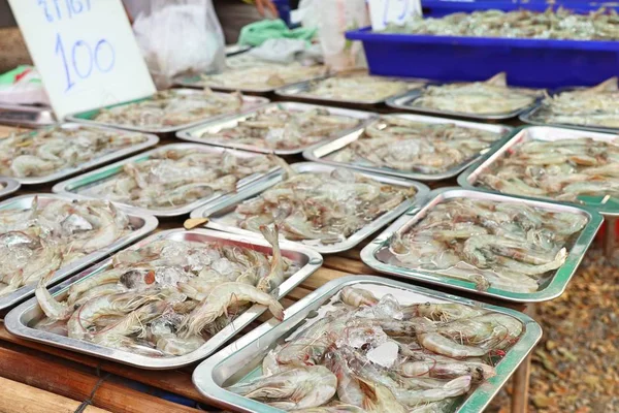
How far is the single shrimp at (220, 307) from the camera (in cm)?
156.5
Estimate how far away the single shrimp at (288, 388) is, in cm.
131.4
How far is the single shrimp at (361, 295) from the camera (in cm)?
165.5
